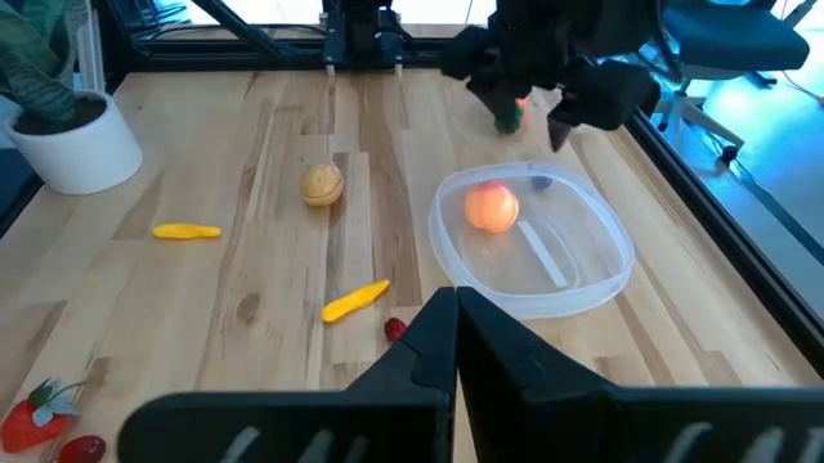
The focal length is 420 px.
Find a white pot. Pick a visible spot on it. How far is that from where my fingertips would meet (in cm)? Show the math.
Where the fingertips would meet: pixel (459, 305), depth ≈ 10.9 cm
White pot: pixel (84, 160), depth ≈ 42.1 cm
Forward = object depth - fingertip depth = 42.1 - 10.9 = 31.2 cm
Right of the fingertips ≈ -35.0 cm
Down from the fingertips ≈ -9.4 cm
Total distance = √(forward² + right² + down²) = √(31.2² + (-35.0)² + (-9.4)²) = 47.8 cm
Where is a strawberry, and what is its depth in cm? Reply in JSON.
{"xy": [35, 423], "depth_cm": 27.4}
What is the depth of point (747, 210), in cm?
202.7
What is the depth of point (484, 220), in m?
0.417
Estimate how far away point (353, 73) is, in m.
0.658
